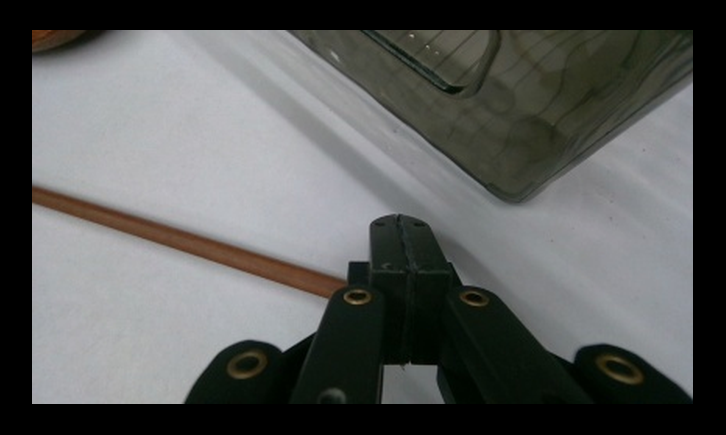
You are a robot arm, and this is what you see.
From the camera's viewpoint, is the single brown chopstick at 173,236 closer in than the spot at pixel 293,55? Yes.
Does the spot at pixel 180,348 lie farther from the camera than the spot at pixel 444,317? Yes.
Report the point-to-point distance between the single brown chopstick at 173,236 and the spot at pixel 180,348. Approx. 3.7cm.
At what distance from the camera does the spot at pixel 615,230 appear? Approx. 11.5cm.
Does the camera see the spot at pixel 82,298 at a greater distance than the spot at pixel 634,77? Yes.
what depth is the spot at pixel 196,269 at Approx. 11.2cm.
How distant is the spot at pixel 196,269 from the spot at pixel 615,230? Approx. 14.3cm.
